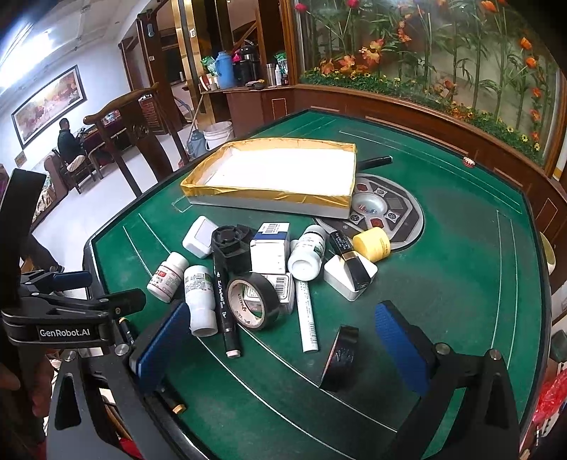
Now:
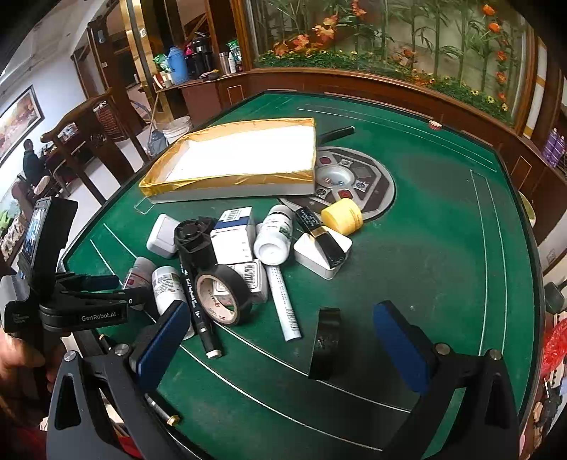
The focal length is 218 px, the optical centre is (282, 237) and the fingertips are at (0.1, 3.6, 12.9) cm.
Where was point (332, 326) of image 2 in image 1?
[350, 343]
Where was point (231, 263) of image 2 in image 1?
[265, 272]
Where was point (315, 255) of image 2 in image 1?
[342, 277]
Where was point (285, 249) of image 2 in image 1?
[316, 267]
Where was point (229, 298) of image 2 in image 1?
[258, 305]
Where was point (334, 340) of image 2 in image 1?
[350, 356]
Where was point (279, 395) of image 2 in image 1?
[286, 400]
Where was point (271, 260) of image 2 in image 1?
[301, 275]
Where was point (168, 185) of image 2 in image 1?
[210, 189]
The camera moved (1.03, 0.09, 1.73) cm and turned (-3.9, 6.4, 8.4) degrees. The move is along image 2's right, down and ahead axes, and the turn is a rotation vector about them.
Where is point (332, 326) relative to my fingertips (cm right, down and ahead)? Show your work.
In image 1: (350, 343)
Lens distortion: too large to triangulate
Depth by eye ≈ 14.0 cm
Right of the camera ≈ 3.5 cm
Down from the camera ≈ 6.2 cm
From the fingertips = (right, down, depth) - fingertips = (3.5, 6.2, 14.0) - (0.1, 3.6, 12.9) = (3.4, 2.6, 1.1) cm
Would closing now pinch that exact spot? no
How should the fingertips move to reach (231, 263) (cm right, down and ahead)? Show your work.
In image 1: (265, 272)
Lens distortion: too large to triangulate
Depth by eye ≈ 20.4 cm
Right of the camera = (x - centre x) * depth / focal length = (231 - 282) * 20.4 / 218 = -4.8 cm
Down from the camera = (y - centre y) * depth / focal length = (263 - 237) * 20.4 / 218 = 2.4 cm
From the fingertips = (right, down, depth) - fingertips = (-4.8, 2.4, 20.4) - (0.1, 3.6, 12.9) = (-4.9, -1.2, 7.5) cm
Would closing now pinch that exact spot? no
